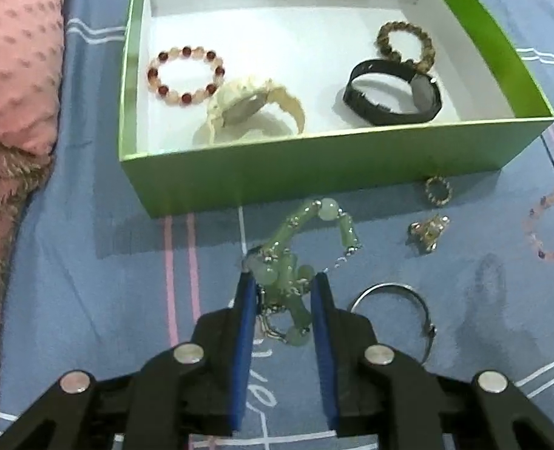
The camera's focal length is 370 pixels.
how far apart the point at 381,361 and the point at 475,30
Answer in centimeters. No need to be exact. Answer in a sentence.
A string stretched from the point at 381,361 to the point at 475,30 would measure 31 cm.
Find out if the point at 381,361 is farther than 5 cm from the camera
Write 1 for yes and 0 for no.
1
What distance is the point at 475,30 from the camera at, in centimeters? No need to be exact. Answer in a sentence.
Seen from the camera, the point at 475,30 lies at a depth of 26 cm.
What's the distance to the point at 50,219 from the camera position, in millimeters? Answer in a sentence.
The point at 50,219 sits 214 mm from the camera.
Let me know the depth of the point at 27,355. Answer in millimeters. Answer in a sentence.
The camera sees the point at 27,355 at a depth of 184 mm.
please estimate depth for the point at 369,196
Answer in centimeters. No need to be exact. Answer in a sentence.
From the lens, the point at 369,196 is about 25 cm away.
